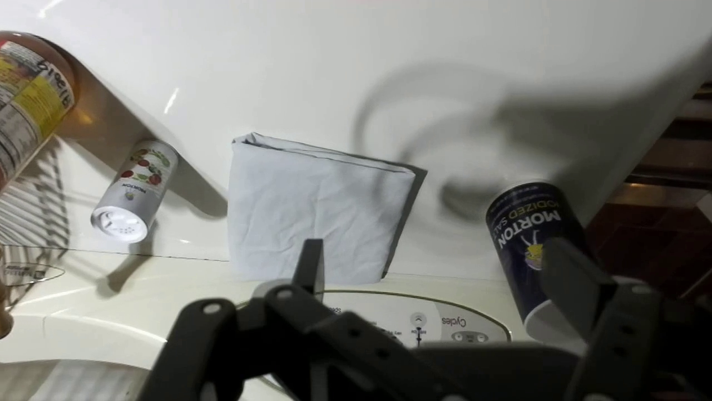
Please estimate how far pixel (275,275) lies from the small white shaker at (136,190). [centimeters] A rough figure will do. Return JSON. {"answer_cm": 19}
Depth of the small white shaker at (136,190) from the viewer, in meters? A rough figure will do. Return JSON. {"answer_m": 0.32}
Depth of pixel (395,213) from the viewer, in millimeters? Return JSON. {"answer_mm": 409}
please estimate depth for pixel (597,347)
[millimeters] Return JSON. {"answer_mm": 85}
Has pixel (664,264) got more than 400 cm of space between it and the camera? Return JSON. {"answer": false}
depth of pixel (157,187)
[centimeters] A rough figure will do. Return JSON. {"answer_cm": 34}
